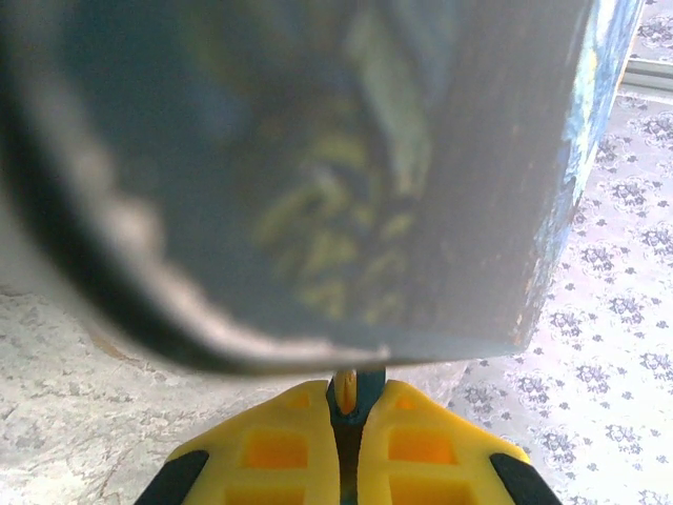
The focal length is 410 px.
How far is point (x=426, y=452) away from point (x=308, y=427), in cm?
2.1 cm
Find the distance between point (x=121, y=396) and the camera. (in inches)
4.9 in
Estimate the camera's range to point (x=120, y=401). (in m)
0.124 m
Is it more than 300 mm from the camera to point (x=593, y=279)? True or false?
true
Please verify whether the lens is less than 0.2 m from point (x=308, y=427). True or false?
true
